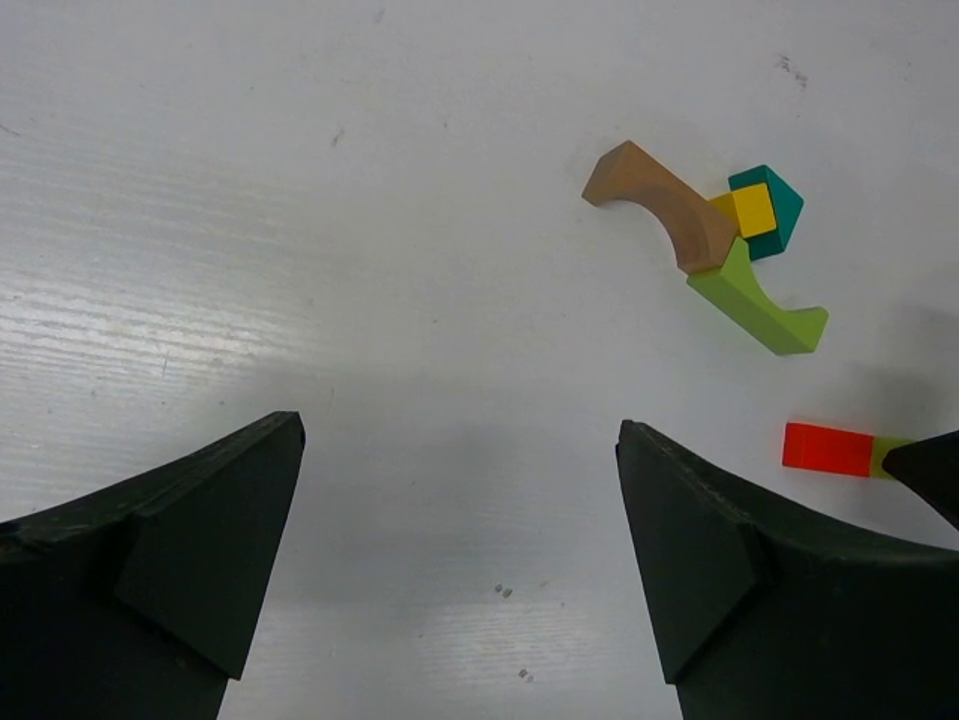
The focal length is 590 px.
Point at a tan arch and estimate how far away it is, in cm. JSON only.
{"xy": [627, 173], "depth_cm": 27.2}
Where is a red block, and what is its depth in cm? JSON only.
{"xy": [811, 446], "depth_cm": 32.5}
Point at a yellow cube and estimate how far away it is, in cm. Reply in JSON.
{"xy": [746, 206], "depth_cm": 29.8}
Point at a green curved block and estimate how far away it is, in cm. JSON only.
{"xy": [730, 285], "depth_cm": 29.5}
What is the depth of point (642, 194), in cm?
29.0
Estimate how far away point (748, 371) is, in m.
0.325
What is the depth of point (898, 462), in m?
0.317
